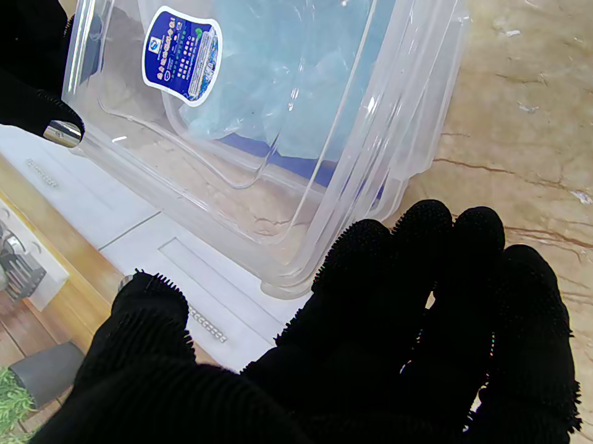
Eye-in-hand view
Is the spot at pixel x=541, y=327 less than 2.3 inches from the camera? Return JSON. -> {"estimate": false}
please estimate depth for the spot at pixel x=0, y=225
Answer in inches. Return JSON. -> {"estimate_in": 17.5}
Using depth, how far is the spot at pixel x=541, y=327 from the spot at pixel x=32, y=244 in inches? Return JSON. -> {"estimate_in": 20.6}
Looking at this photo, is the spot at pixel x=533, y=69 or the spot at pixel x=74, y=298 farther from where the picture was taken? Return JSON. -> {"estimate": "spot at pixel x=74, y=298"}
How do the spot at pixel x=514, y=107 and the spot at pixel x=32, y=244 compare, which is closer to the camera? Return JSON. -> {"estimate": "spot at pixel x=514, y=107"}
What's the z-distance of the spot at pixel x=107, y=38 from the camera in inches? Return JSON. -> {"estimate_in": 8.1}
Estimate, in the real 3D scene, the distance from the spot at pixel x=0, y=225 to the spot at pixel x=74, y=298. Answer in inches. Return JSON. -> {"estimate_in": 6.3}
